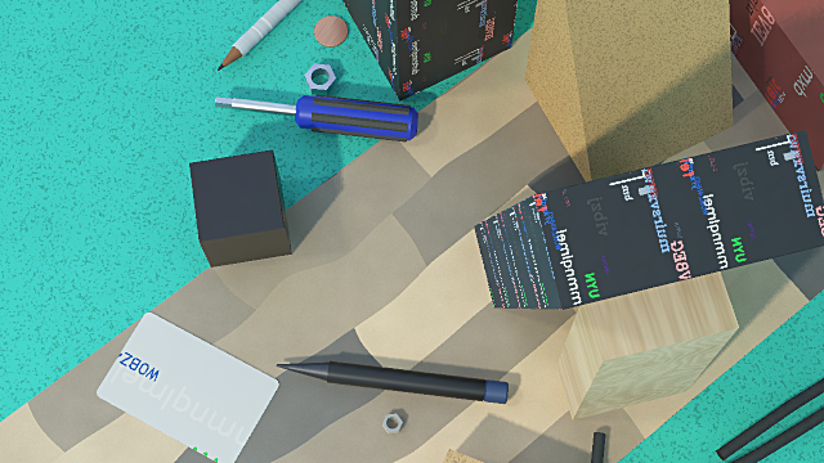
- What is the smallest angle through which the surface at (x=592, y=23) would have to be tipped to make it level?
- 66°
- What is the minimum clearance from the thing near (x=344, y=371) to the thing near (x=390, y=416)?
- 1.2 centimetres
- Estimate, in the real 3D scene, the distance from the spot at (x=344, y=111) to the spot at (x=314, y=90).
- 3.2 centimetres
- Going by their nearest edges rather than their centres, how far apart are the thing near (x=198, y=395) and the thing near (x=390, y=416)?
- 6.1 centimetres
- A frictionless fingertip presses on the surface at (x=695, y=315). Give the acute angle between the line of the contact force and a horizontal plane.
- 90°
